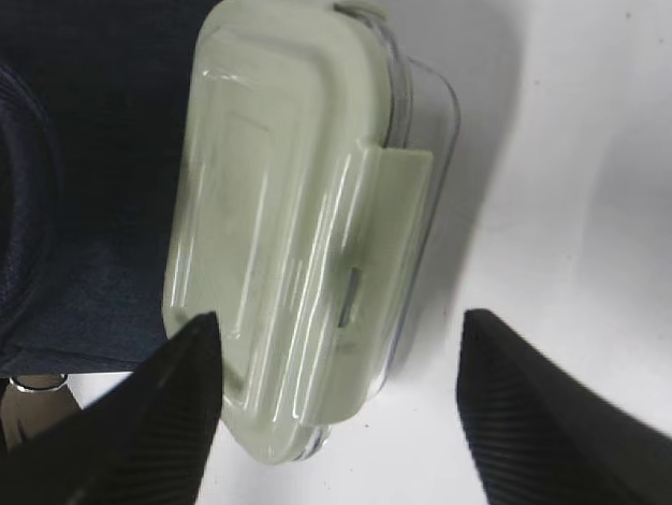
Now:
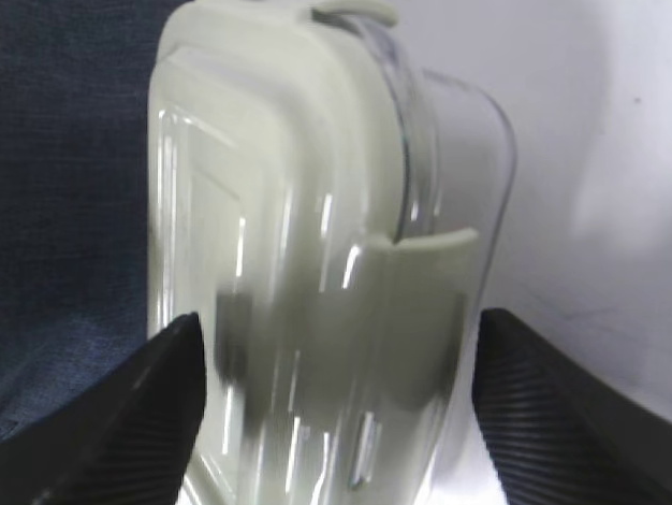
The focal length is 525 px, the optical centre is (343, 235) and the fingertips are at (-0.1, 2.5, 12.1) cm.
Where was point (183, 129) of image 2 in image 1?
[222, 85]
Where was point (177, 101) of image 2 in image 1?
[219, 64]
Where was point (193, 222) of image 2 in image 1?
[224, 155]
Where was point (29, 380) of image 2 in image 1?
[42, 305]
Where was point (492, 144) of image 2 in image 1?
[444, 111]
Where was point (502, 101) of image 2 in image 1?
[451, 83]
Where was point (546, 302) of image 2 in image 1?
[476, 220]
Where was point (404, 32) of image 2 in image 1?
[387, 26]
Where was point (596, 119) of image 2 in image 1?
[512, 95]
